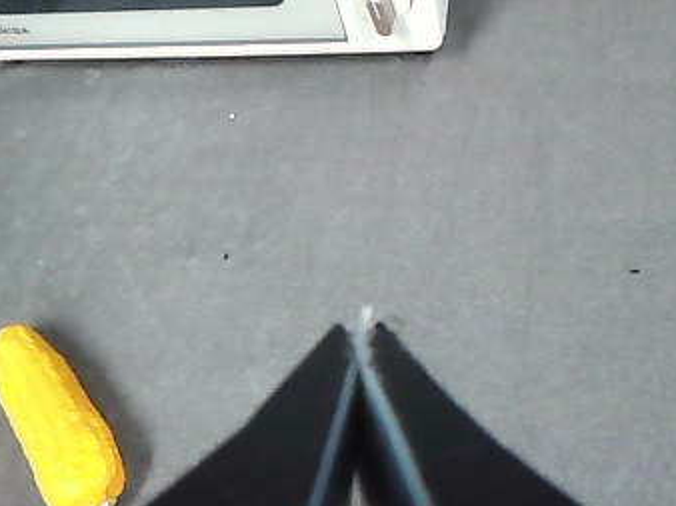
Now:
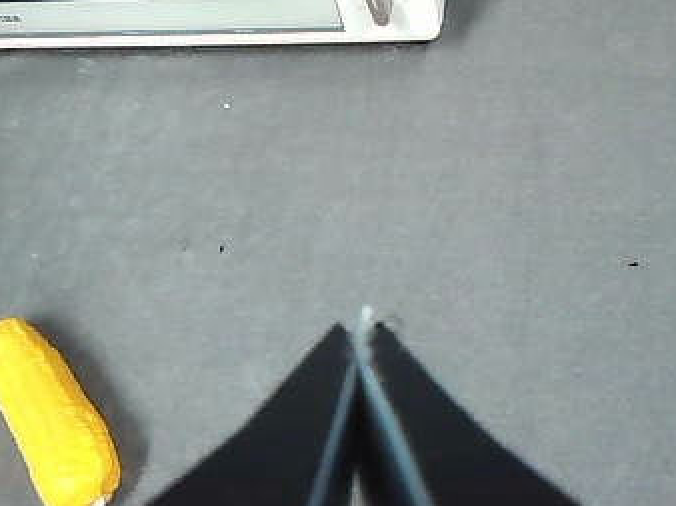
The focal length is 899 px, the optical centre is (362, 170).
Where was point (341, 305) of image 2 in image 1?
[343, 311]
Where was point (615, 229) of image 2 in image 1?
[616, 236]
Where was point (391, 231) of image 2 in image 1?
[393, 238]
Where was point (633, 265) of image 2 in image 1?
[634, 271]
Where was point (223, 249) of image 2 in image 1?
[226, 256]
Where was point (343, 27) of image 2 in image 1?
[346, 37]
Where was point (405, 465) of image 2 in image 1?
on the gripper
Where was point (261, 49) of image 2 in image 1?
[265, 60]
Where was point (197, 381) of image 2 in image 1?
[200, 386]
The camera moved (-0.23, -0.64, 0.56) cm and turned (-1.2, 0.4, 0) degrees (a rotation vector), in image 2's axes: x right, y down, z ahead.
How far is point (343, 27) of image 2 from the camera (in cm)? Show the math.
In image 1: (346, 37)
Lens distortion: small
Corrected for the turn = (346, 37) rotated by (1.2, -0.4, 0) degrees = (340, 18)
Shift in y = 18 - 27 = -9 px, too small to triangulate
Estimated depth ≈ 59.9 cm
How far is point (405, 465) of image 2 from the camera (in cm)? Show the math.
In image 1: it moves with the camera, so can't triangulate
Estimated depth ≈ 8.9 cm
